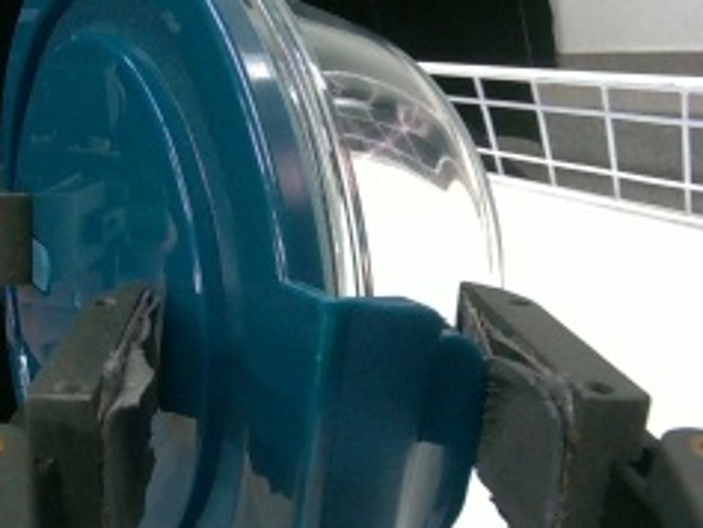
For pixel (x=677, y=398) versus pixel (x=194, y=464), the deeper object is pixel (x=677, y=398).
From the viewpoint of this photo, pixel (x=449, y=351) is 0.08 m away.
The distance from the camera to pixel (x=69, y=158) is 0.14 m.
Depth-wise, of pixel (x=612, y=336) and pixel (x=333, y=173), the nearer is pixel (x=333, y=173).
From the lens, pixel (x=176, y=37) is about 0.09 m away.
